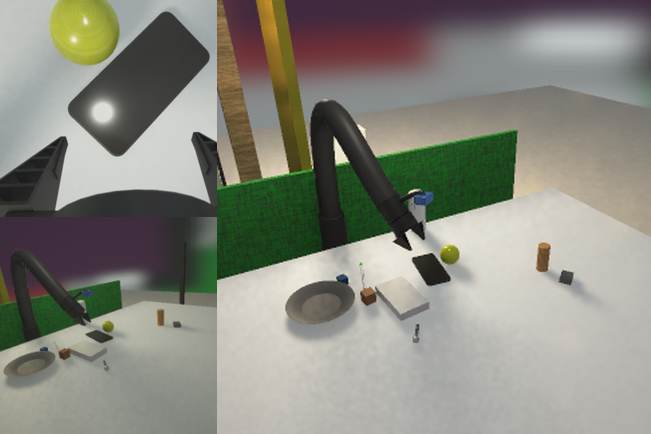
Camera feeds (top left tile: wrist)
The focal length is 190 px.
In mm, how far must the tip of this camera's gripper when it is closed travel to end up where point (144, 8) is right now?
141

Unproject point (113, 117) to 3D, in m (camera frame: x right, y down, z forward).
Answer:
(0.005, 0.008, 0.173)

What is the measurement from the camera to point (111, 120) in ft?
0.566

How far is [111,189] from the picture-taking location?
0.177 metres

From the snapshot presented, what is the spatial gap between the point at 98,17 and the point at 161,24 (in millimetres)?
82

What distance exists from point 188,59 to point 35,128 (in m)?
0.161

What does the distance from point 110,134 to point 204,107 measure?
103 millimetres

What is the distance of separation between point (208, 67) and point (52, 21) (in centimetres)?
15.7

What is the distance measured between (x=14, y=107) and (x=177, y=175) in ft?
0.552

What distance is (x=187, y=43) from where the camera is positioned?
0.598 ft

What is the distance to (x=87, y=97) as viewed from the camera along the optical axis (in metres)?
0.172

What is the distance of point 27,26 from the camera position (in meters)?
0.180

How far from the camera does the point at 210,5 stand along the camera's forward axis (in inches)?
7.70

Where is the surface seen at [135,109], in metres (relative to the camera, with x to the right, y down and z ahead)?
(0.025, 0.001, 0.175)

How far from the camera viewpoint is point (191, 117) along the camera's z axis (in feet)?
0.613

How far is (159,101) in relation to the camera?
0.177 metres

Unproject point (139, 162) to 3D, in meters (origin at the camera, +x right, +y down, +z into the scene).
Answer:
(0.031, 0.053, 0.181)

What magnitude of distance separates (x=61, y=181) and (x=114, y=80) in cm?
10.5

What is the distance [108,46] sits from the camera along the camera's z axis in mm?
142
